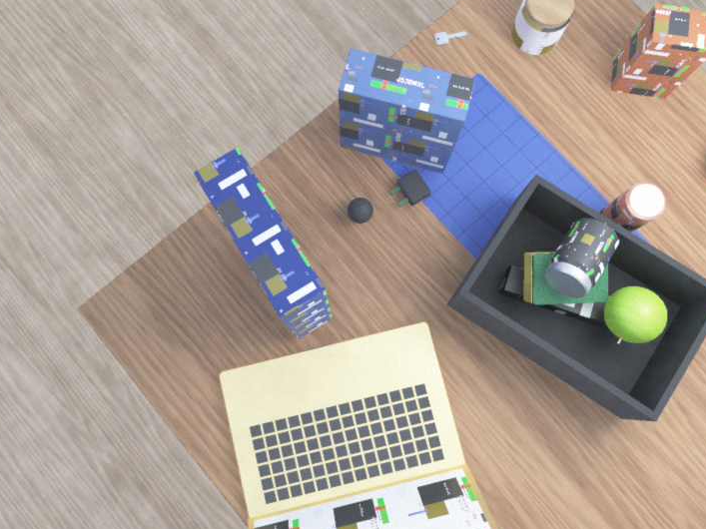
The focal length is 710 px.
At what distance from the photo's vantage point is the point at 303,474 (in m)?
1.01

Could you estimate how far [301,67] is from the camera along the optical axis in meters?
2.00

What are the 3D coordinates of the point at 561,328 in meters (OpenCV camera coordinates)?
(0.310, 0.096, 1.058)

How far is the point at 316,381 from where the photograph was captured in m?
1.03

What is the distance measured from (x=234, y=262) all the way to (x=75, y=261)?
99.0 cm

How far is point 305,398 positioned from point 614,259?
0.50 metres

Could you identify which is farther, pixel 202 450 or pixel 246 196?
pixel 202 450

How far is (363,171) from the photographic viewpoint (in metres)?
1.11

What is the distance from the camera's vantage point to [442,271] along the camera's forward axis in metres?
1.08

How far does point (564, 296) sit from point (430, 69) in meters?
0.36

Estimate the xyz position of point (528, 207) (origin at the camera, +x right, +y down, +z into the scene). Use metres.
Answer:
(0.265, -0.087, 1.073)

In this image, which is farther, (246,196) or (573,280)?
(573,280)

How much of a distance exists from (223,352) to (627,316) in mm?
572

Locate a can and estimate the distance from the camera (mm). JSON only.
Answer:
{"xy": [636, 206], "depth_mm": 958}

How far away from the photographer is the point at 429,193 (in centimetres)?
108.1

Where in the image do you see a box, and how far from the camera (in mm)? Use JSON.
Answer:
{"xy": [266, 243], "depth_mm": 782}

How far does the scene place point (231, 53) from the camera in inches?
78.89

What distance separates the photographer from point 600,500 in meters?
1.02

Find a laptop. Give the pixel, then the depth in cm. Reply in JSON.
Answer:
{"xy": [356, 458], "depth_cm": 101.4}

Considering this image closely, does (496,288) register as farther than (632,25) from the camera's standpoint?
No
